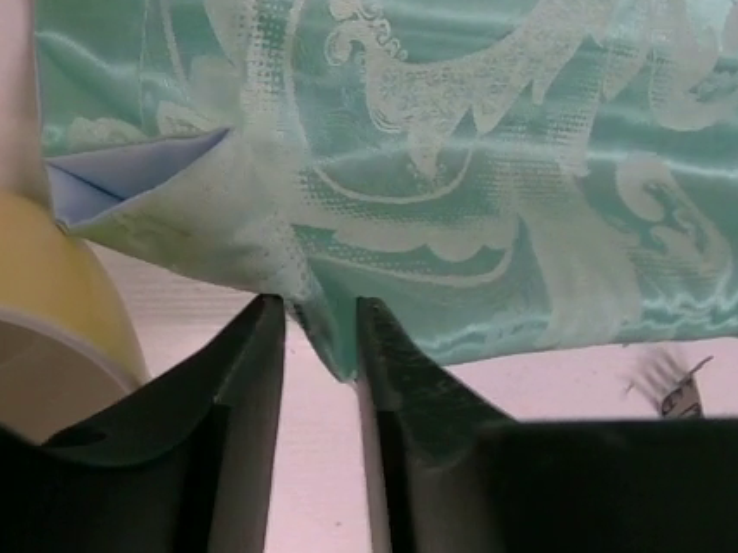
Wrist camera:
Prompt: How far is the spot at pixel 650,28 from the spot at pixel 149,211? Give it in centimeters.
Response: 20.0

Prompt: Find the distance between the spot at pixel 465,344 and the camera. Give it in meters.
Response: 0.242

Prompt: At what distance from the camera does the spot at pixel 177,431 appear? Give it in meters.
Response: 0.074

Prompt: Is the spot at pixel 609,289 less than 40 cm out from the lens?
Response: yep

